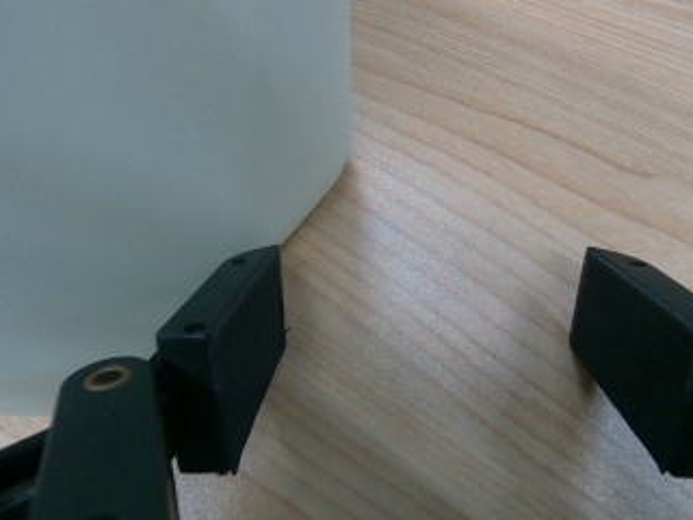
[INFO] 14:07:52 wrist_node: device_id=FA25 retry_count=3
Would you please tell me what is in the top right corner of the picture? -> It is a light wood-grain surface, such as a tabletop.
Can you tell how far the spot at pixel x=189, y=276 is from the camera? Reply in plain English. -> Along the camera's viewing axis, the spot at pixel x=189, y=276 is 8.3 cm out.
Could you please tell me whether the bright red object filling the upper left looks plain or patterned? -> The object at the upper left is actually pale bluish-white rather than bright red, and it looks plain.
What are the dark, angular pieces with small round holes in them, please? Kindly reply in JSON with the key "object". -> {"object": "gripper fingers"}
What's the range from the camera to the spot seen at x=122, y=163? Reply in plain English. -> The spot seen at x=122, y=163 sits 7.3 cm from the camera.
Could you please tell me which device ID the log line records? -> The log line records the device ID FA25.
